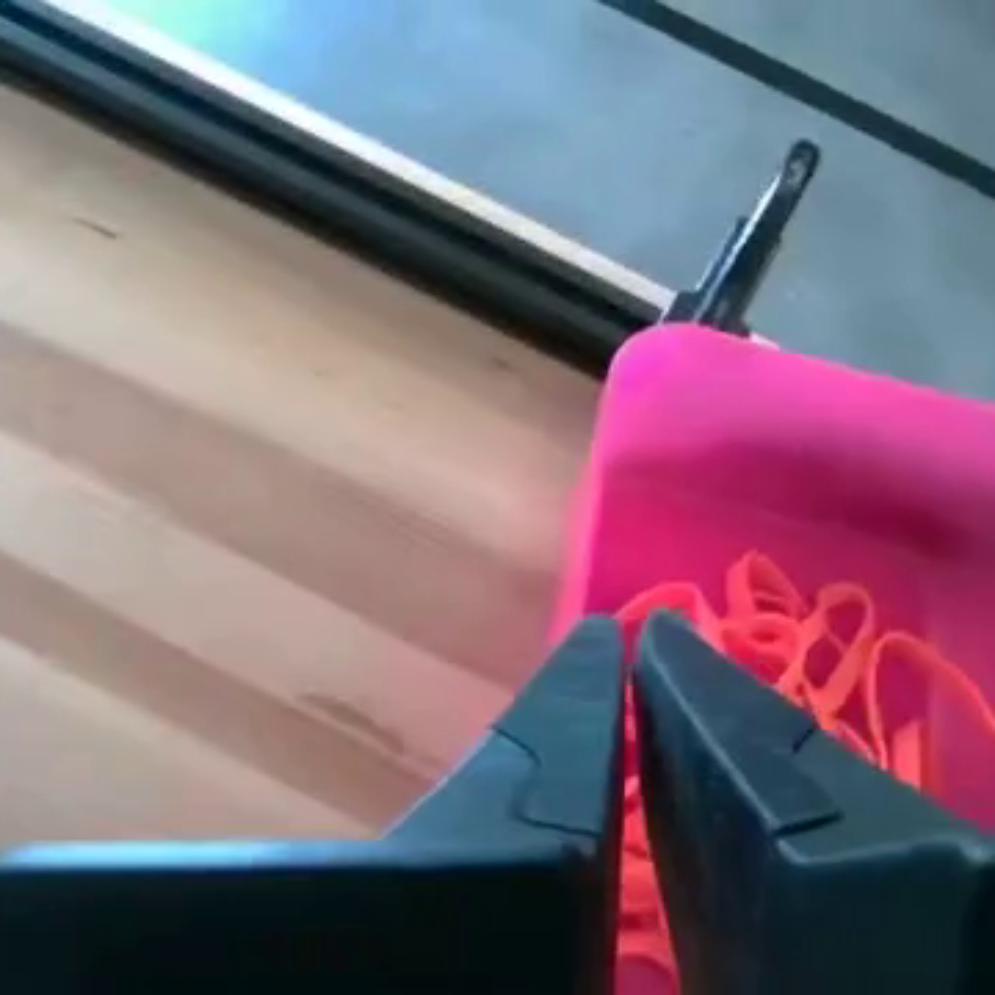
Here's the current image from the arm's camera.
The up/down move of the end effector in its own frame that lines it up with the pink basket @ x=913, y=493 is 26 mm down.
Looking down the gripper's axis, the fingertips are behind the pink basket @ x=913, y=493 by 125 mm.
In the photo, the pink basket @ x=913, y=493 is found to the right of the gripper.
